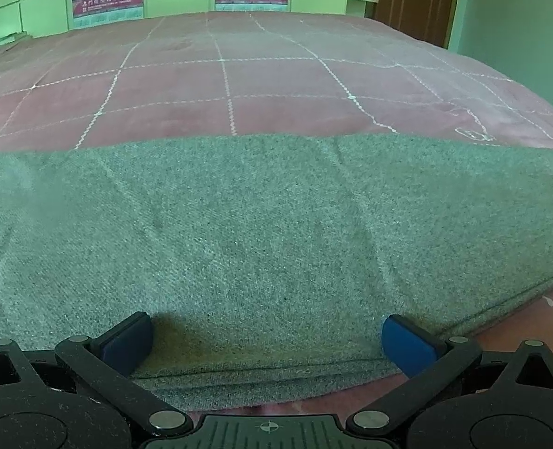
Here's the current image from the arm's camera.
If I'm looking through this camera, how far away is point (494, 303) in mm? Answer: 146mm
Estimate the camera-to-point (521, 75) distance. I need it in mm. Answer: 1801mm
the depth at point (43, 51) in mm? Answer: 715mm
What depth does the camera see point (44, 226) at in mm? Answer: 182mm
